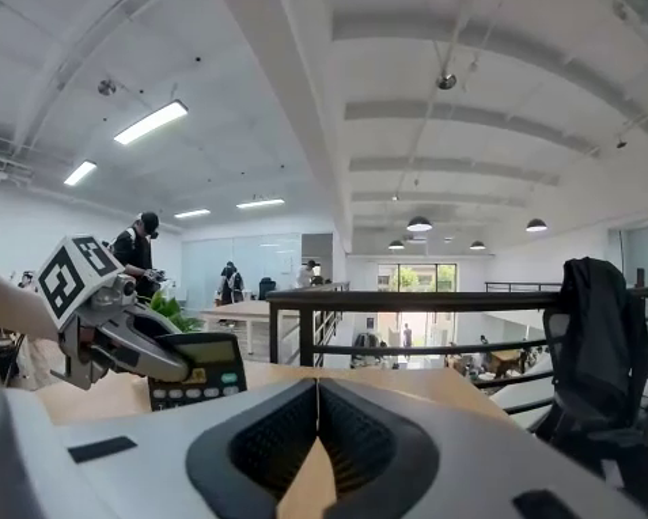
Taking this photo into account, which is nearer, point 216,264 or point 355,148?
point 355,148

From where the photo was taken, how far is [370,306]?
2.592ft

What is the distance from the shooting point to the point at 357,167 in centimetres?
450.5

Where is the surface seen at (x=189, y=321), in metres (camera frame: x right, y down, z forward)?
(-0.454, 0.202, 0.596)

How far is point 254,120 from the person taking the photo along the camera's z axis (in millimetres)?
3115

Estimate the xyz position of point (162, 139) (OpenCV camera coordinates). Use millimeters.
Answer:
(-3076, -2416, 3091)

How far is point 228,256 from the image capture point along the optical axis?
20.387ft

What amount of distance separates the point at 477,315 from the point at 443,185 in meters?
5.23

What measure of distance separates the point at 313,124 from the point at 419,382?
5.235ft

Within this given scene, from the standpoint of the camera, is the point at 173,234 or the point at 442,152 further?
the point at 173,234

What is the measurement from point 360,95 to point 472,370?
7210 mm

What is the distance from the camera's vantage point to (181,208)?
6171 mm

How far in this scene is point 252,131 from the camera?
3382mm

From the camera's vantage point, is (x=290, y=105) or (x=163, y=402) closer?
(x=163, y=402)

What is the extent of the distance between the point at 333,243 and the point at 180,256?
5337 millimetres

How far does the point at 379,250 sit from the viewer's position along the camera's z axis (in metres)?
7.02

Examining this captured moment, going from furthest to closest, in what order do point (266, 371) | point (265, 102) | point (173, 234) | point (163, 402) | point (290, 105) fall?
1. point (173, 234)
2. point (265, 102)
3. point (290, 105)
4. point (266, 371)
5. point (163, 402)

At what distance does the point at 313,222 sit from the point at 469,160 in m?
4.34

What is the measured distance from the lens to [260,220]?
6229mm

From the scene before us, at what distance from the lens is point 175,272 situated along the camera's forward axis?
6088mm

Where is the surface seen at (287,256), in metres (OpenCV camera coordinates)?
(-1.087, -0.109, 6.050)

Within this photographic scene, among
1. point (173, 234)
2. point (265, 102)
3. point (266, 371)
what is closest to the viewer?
point (266, 371)

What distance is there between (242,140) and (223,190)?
2561mm
